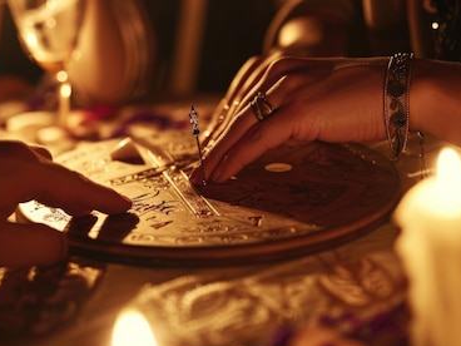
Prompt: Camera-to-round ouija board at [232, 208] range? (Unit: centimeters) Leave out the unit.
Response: 81.1

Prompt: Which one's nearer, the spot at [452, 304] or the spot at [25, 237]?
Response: spot at [452, 304]

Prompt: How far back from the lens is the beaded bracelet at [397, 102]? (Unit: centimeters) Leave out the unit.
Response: 86.0

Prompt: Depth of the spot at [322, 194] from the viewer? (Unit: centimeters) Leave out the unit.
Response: 82.2

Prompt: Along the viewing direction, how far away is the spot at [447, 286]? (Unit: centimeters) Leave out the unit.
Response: 61.2

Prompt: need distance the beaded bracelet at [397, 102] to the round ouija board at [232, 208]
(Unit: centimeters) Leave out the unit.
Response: 14.6

